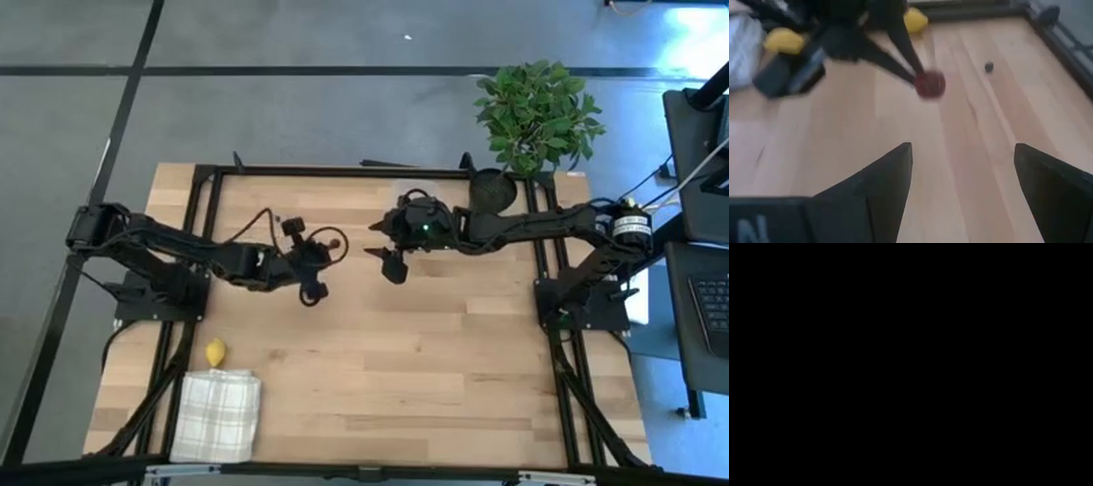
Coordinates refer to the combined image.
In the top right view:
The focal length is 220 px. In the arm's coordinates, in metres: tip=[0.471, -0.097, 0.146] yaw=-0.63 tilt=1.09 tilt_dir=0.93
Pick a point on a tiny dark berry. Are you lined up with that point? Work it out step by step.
Tiny dark berry: at (989, 67)
Where the gripper would land if it went straight down: (946, 236)
Error right in the picture ≈ 0.074 m
Error up in the picture ≈ 0.258 m
Picture right, in the arm's axes = (cos(yaw), sin(yaw)) = (cos(-0.63), sin(-0.63)) = (0.808, -0.589)
Picture up, in the arm's axes = (-sin(yaw), cos(yaw)) = (0.589, 0.808)
Move = error right * picture right + error up * picture up = 0.074 * (0.808, -0.589) + 0.258 * (0.589, 0.808) = (0.212, 0.165) m
New position = tip + move = (0.471, -0.097) + (0.212, 0.165) = (0.683, 0.068) m
Length of the move = sqrt(0.212^2 + 0.165^2) = 0.269 m
Lined up (within 0.02 m)? 0.269 >= 0.02, so no
